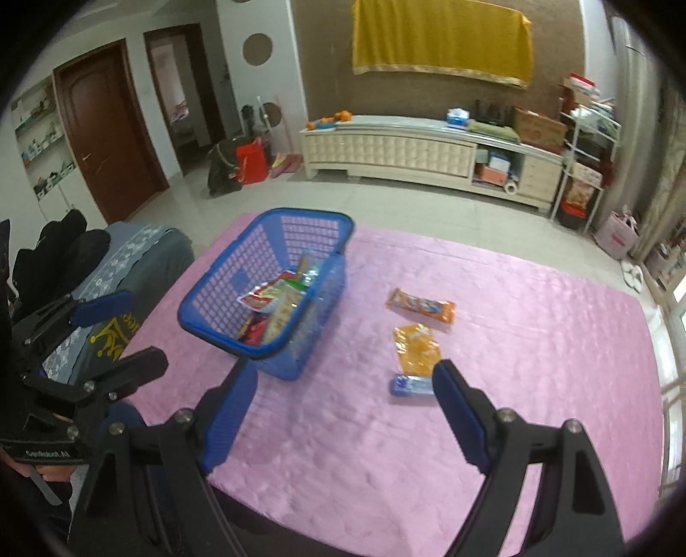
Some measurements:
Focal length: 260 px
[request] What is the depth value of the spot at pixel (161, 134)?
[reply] 197cm
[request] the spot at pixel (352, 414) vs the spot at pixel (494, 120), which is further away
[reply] The spot at pixel (494, 120)
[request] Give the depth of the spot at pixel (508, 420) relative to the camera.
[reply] 7cm
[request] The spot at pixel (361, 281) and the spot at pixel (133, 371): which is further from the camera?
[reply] The spot at pixel (361, 281)
